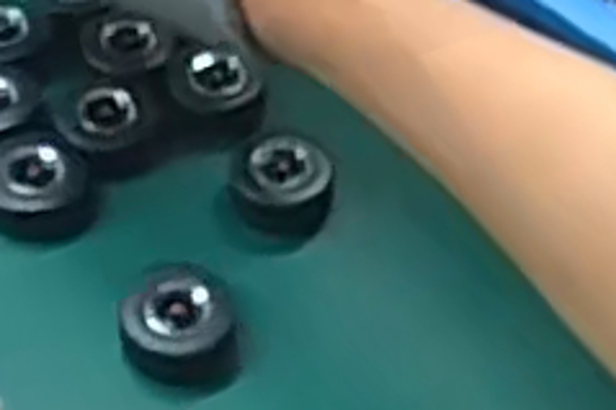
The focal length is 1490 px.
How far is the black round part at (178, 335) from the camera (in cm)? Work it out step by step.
Edges: (177, 266), (177, 389)
Actual size ≈ 4.1 cm
Size in the image = 389 − 266 = 123 px
Depth = focal length × actual size / size in the image = 1490 × 4.1 / 123 = 49.7 cm
